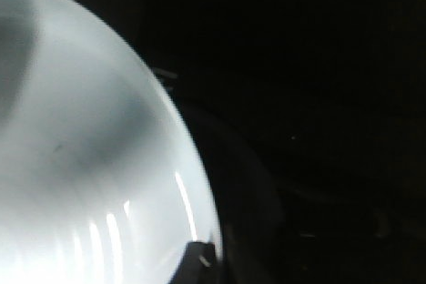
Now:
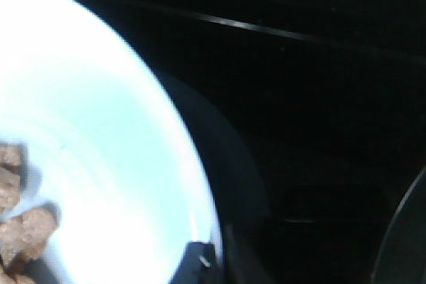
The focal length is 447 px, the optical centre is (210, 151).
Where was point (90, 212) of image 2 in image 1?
out of view
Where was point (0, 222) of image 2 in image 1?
out of view
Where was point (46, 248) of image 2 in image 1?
out of view
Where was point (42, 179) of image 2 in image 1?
out of view
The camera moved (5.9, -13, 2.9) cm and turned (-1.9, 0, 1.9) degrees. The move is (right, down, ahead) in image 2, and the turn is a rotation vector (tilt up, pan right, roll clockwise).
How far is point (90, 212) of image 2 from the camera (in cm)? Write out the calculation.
In image 1: out of view, so can't triangulate
Estimated depth ≈ 14.7 cm
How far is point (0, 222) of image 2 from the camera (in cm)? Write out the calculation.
In image 1: out of view, so can't triangulate
Estimated depth ≈ 15.5 cm
